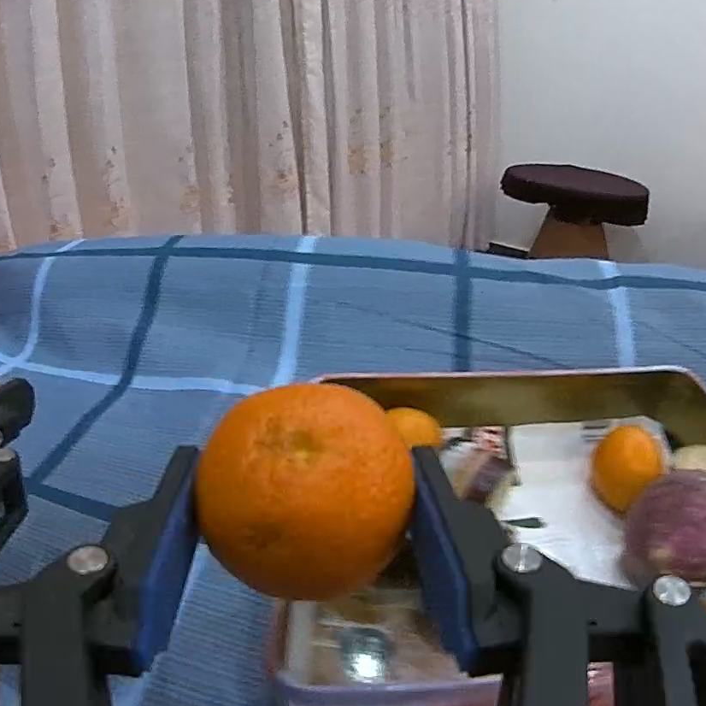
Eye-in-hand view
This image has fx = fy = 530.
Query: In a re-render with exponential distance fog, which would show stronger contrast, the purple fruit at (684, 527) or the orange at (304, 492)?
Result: the orange
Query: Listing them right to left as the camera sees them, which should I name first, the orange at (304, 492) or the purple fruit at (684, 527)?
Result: the purple fruit
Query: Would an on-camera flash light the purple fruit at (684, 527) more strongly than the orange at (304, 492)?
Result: no
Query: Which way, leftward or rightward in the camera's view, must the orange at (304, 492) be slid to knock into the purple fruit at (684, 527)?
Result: rightward
